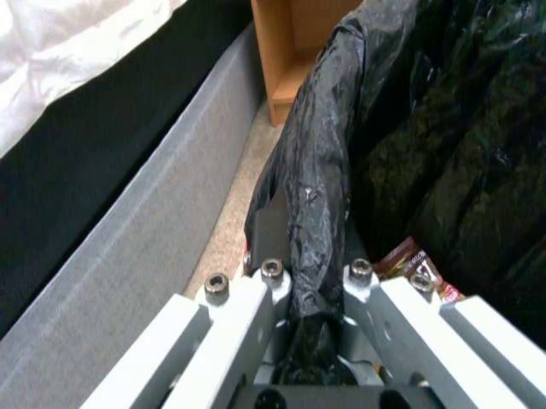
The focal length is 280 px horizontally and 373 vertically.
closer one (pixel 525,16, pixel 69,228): Pixel 525,16.
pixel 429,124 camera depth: 17.3 cm.
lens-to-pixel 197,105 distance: 62.0 cm.
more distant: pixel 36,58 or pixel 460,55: Pixel 36,58.
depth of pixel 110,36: 36.8 cm.
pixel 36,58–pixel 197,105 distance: 34.4 cm.
